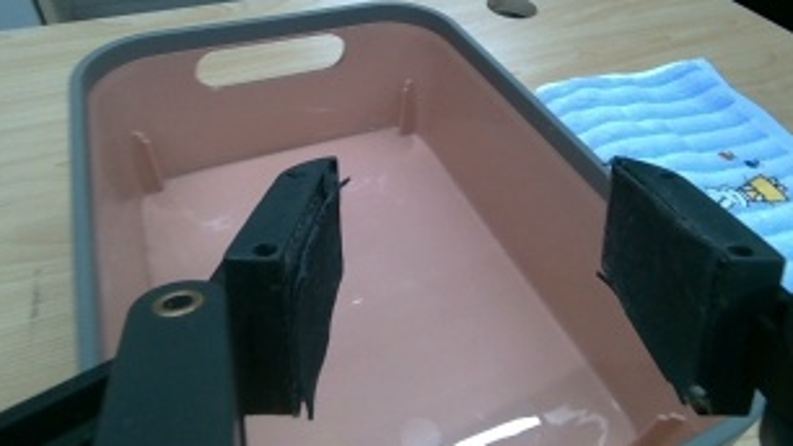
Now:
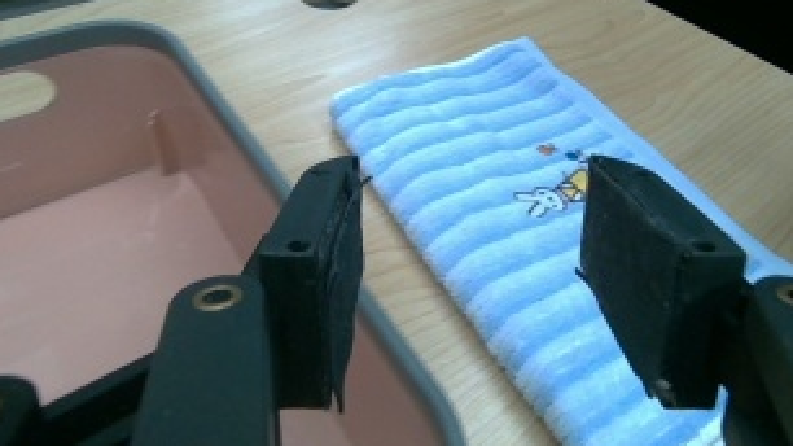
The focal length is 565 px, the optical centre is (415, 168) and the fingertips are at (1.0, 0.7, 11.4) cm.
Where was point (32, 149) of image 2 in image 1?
[313, 98]
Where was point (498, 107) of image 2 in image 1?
[681, 115]
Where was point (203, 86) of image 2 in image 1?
[488, 61]
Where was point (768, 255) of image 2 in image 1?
out of view
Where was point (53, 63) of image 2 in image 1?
[348, 31]
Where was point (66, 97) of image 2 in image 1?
[348, 59]
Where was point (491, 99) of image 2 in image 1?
[672, 108]
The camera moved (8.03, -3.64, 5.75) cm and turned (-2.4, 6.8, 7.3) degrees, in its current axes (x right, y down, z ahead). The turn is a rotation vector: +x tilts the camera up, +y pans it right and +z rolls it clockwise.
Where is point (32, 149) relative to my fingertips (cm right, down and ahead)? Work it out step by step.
Same point in image 1: (313, 98)
Lens distortion: small
With the camera's turn undone = (313, 98) rotated by (2.4, -6.8, -7.3) degrees = (231, 90)
Shift in x = 231 - 32 = 199 px
Pixels from centre = 231 - 415 = -184 px
Depth = (focal length × move right - pixels from centre × move ahead) / shift = (565 × 8.03 - (-184) × 5.75) / 199 = (4536.95 - (-1058)) / 199 = 5594.95 / 199 = 28.1 cm
Right of the camera ≈ -19.3 cm
Down from the camera ≈ -1.0 cm
From the fingertips = (right, down, depth) - fingertips = (-19.3, -1.0, 28.1) - (1.0, 0.7, 11.4) = (-20.3, -1.7, 16.7) cm
Would closing now pinch that exact spot? no
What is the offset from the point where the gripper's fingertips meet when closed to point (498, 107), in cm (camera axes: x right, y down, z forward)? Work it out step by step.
Same point in image 1: (681, 115)
Lens distortion: small
With the camera's turn undone = (681, 115) rotated by (2.4, -6.8, -7.3) degrees = (595, 66)
Shift in x = 595 - 498 = 97 px
Pixels from centre = 595 - 415 = 180 px
Depth = (focal length × move right - pixels from centre × move ahead) / shift = (565 × 8.03 - 180 × 5.75) / 97 = (4536.95 - 1035) / 97 = 3501.95 / 97 = 36.1 cm
Right of the camera = (x - centre x) × depth / focal length = (498 - 415) × 36.1 / 565 = 5.3 cm
Down from the camera = (y - centre y) × depth / focal length = (107 - 168) × 36.1 / 565 = -3.9 cm
From the fingertips = (right, down, depth) - fingertips = (5.3, -3.9, 36.1) - (1.0, 0.7, 11.4) = (4.3, -4.6, 24.7) cm
Would closing now pinch that exact spot? no
